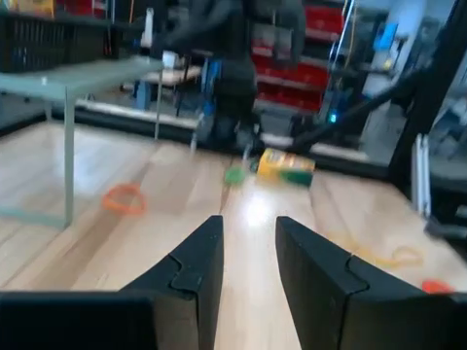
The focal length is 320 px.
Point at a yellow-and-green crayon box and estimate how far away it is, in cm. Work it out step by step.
Location: (283, 166)
Edge pixels: (260, 162), (312, 173)
Span in pixels = sqrt((312 - 260)^2 + (173 - 162)^2) = 53 px
Physical span: about 9.3 cm
Depth = focal length * physical span / span in pixels = 320 * 9.3 / 53 = 56.2 cm
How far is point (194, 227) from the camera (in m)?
0.385
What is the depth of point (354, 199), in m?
0.540
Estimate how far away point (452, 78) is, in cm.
53.7
